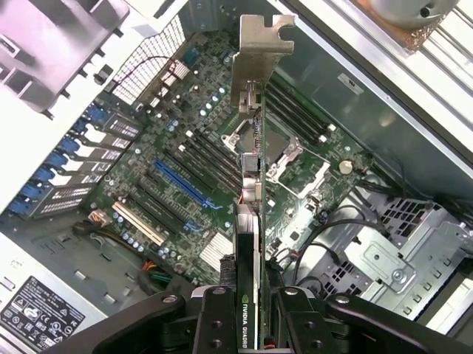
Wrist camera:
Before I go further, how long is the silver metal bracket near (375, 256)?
3.0 inches.
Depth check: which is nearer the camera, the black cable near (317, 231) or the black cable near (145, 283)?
The black cable near (145, 283).
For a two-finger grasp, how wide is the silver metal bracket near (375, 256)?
1.9 inches.
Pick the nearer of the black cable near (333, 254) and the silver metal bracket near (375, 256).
The silver metal bracket.
